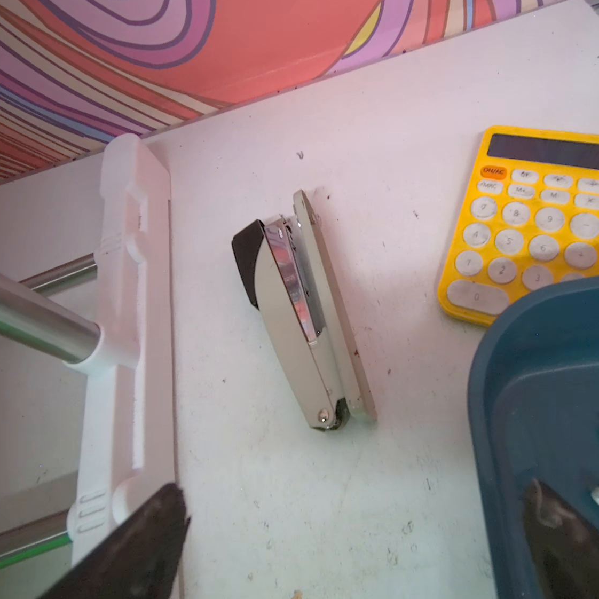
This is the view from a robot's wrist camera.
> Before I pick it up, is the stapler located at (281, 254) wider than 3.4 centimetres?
yes
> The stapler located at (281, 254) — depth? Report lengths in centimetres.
about 23.8 centimetres
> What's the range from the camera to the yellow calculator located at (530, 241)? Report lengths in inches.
about 8.7 inches
